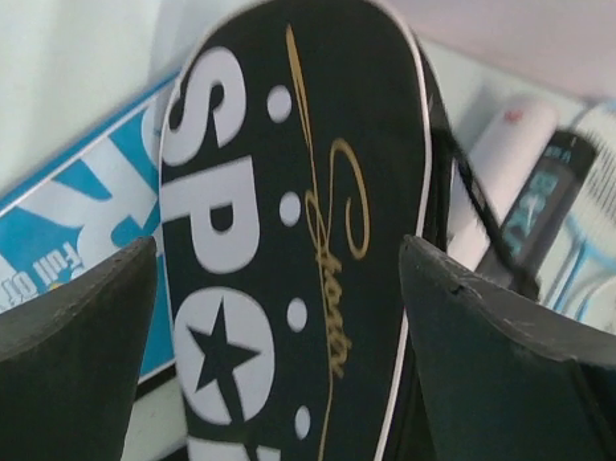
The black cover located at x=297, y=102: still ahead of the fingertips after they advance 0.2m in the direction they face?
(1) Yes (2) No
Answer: (2)
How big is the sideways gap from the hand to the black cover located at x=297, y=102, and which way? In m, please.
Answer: Right: 0.009m
